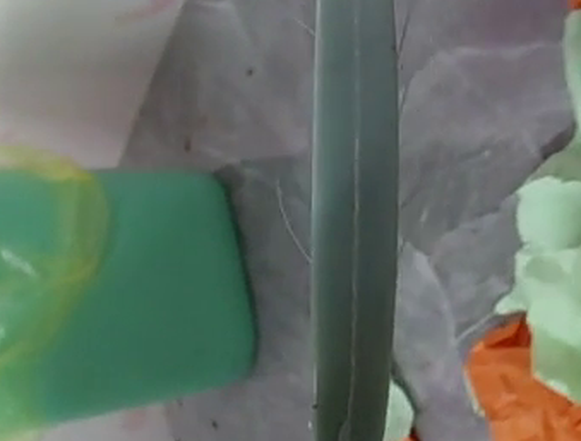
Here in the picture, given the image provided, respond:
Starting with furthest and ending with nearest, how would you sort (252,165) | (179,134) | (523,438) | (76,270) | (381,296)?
(179,134) → (252,165) → (76,270) → (523,438) → (381,296)

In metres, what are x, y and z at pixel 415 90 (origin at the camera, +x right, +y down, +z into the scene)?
(0.062, -0.065, 0.356)

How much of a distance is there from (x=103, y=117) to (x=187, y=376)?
360 millimetres

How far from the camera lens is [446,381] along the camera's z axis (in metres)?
0.360

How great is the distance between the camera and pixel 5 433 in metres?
0.478

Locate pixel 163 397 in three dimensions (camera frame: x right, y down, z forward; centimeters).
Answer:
(-9.8, 13.7, 54.4)

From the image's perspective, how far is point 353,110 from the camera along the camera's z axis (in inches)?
3.09

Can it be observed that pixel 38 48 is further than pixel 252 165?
Yes

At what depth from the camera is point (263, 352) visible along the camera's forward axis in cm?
55.8

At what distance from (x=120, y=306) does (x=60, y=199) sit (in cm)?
8.5

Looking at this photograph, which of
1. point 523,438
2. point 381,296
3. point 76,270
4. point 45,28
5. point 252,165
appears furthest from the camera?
point 45,28

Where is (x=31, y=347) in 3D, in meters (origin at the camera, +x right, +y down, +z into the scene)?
(-0.176, 0.088, 0.464)

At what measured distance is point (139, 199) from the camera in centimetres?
54.0

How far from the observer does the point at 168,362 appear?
52.5cm

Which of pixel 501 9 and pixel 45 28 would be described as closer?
pixel 501 9

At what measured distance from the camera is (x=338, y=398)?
83mm

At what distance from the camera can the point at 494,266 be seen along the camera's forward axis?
0.320 metres

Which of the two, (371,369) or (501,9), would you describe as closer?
(371,369)

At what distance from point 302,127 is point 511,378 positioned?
235 mm

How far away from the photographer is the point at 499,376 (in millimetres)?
288

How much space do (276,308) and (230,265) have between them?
0.182 feet

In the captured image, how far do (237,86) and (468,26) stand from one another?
0.264 m

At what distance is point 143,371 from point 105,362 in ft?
0.104
